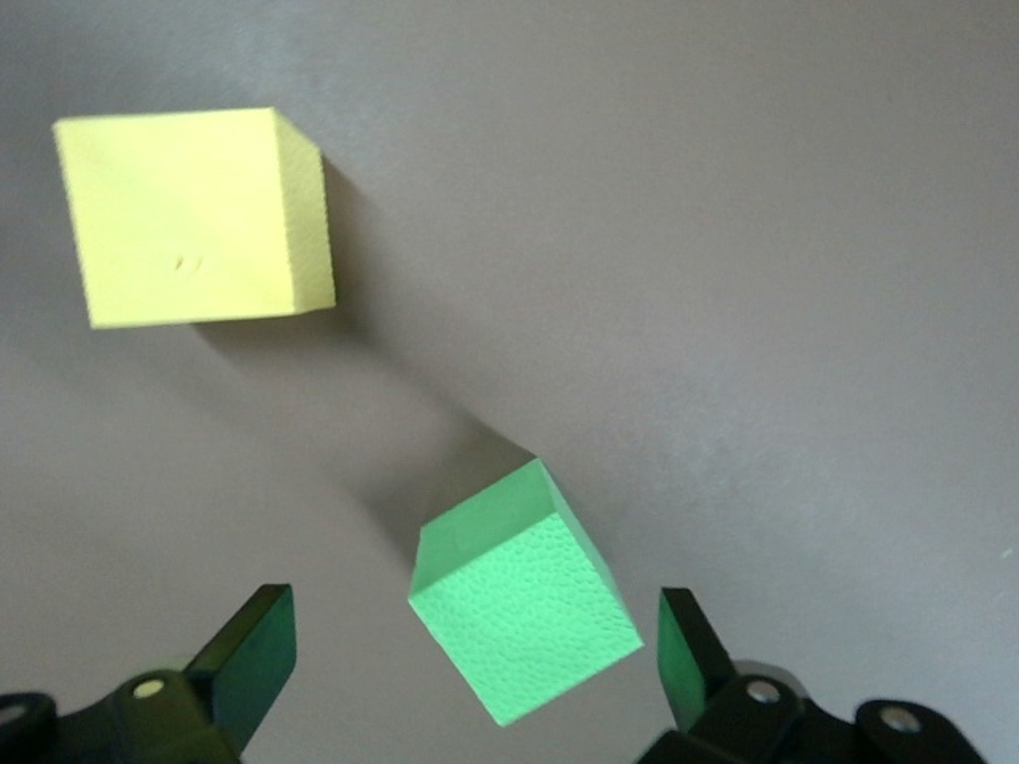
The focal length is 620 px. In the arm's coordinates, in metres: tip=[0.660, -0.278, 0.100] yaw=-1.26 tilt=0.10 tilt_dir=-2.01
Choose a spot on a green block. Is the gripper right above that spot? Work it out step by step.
Green block: pixel (515, 592)
Going straight down, the gripper lands at: (473, 543)
Error right in the picture ≈ 0.013 m
Error up in the picture ≈ -0.015 m
Picture right, in the arm's axes = (cos(yaw), sin(yaw)) = (cos(-1.26), sin(-1.26)) = (0.306, -0.952)
Picture up, in the arm's axes = (-sin(yaw), cos(yaw)) = (0.952, 0.306)
Move = error right · picture right + error up · picture up = 0.013 · (0.306, -0.952) + (-0.015) · (0.952, 0.306) = (-0.010, -0.017) m
New position = tip + move = (0.660, -0.278) + (-0.010, -0.017) = (0.650, -0.295) m
Length of the move = √((-0.010)² + (-0.017)²) = 0.01972 m
Lined up (within 0.02 m)? 0.01972 < 0.02, so yes
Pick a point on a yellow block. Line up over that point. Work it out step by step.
Yellow block: pixel (199, 206)
Going straight down, the gripper lands at: (473, 543)
Error right in the picture ≈ -0.079 m
Error up in the picture ≈ 0.115 m
Picture right, in the arm's axes = (cos(yaw), sin(yaw)) = (cos(-1.26), sin(-1.26)) = (0.306, -0.952)
Picture up, in the arm's axes = (-sin(yaw), cos(yaw)) = (0.952, 0.306)
Move = error right · picture right + error up · picture up = -0.079 · (0.306, -0.952) + 0.115 · (0.952, 0.306) = (0.085, 0.110) m
New position = tip + move = (0.660, -0.278) + (0.085, 0.110) = (0.745, -0.168) m
Length of the move = √(0.085² + 0.110²) = 0.139 m
Lined up before moving (within 0.02 m)? 0.139 ≥ 0.02, so no
